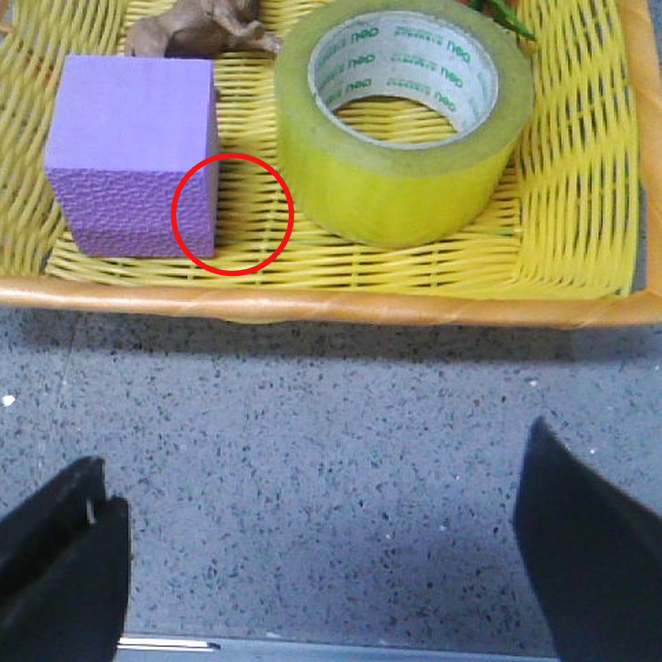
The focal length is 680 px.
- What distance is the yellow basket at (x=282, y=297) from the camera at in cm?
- approx. 23.4cm
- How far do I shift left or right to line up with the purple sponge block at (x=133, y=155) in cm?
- 6.8cm left
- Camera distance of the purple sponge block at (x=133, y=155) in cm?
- approx. 25.5cm
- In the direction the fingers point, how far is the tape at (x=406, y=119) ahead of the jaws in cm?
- approx. 26.6cm
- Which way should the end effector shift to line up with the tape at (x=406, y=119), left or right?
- right
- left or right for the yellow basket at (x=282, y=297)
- left
